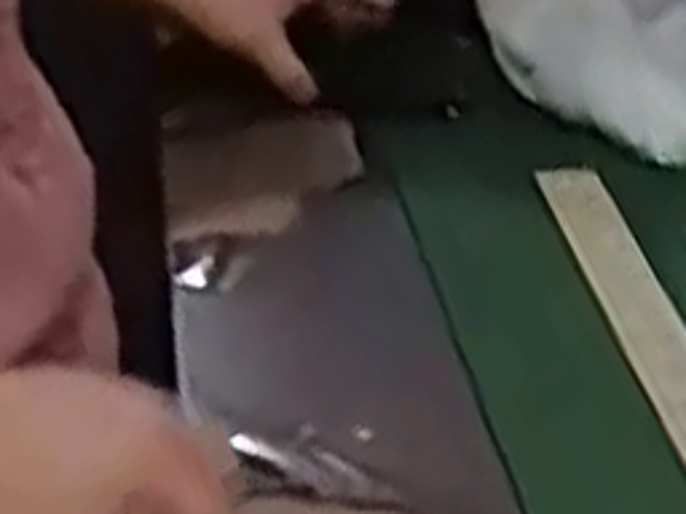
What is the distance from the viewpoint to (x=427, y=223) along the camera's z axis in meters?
1.28

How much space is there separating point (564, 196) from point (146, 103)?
26.1 centimetres

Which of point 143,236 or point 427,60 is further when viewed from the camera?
point 427,60

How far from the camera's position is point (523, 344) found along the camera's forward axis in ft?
4.48

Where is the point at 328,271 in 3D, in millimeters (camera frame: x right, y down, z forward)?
(-8, 9, 1122)

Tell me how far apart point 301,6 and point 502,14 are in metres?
0.14

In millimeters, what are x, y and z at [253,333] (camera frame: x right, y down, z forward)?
(-51, 44, 1109)

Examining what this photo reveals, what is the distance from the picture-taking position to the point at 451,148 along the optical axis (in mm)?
1251

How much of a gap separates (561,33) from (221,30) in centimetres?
23.6

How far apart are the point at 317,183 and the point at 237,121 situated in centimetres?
19.2

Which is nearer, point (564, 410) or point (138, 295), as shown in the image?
point (138, 295)

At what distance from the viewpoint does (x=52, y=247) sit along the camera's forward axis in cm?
90.6

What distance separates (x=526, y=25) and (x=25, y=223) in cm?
52.3

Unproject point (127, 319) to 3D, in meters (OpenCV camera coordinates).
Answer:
(-0.131, 0.038, 1.187)

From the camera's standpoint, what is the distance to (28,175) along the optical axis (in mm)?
887

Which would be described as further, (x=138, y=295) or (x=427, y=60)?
(x=427, y=60)

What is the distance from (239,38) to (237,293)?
0.18 meters

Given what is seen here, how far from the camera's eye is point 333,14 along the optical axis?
129.3 centimetres

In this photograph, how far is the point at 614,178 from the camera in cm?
126.3

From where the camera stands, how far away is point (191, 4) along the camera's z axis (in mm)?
1217

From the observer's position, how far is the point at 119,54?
112.6 cm
